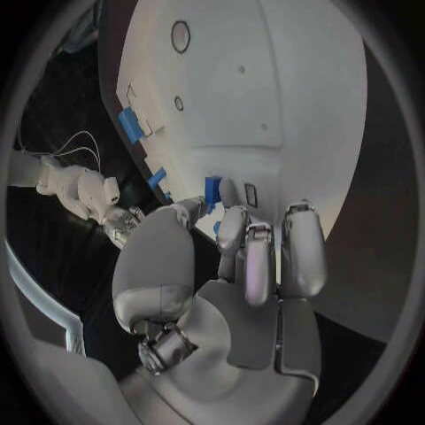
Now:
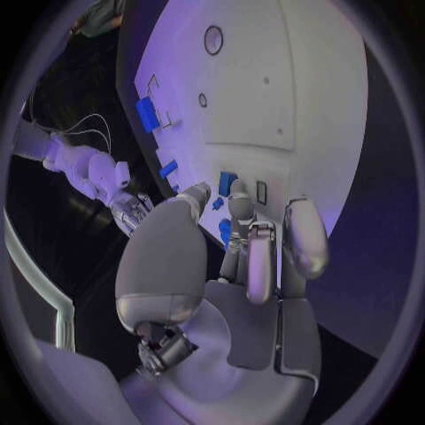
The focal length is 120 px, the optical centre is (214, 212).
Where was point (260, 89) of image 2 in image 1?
[237, 82]
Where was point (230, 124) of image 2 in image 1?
[210, 125]
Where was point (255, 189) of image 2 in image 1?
[244, 191]
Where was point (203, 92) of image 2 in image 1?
[178, 95]
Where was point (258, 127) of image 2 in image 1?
[239, 124]
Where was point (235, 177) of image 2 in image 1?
[222, 181]
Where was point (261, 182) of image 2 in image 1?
[249, 185]
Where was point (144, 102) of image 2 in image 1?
[126, 112]
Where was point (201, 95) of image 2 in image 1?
[177, 98]
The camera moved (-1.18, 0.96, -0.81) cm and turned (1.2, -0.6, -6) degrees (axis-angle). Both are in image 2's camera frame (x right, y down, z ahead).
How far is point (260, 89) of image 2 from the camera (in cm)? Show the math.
In image 1: (237, 82)
Lens distortion: too large to triangulate
Estimated depth ~ 6.7 cm
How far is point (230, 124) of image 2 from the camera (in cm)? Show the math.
In image 1: (210, 125)
Lens distortion: too large to triangulate
Estimated depth ~ 10.4 cm
